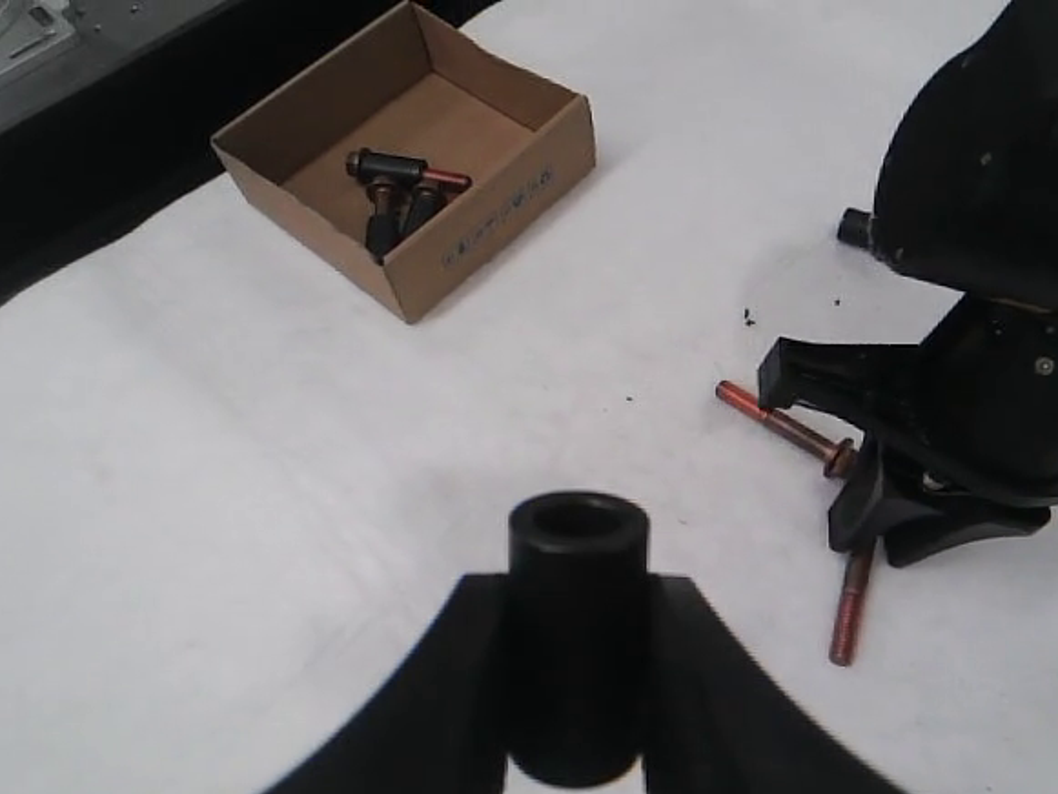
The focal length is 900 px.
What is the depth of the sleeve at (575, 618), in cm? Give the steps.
Actual size ~ 3.6 cm
Endpoints: (575, 492), (575, 787)
Size in pixels = 787 - 492 = 295 px
Depth = focal length * actual size / size in pixels = 900 * 3.6 / 295 = 11.0 cm
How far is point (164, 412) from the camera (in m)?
0.464
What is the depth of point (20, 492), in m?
0.446
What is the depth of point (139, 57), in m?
0.540
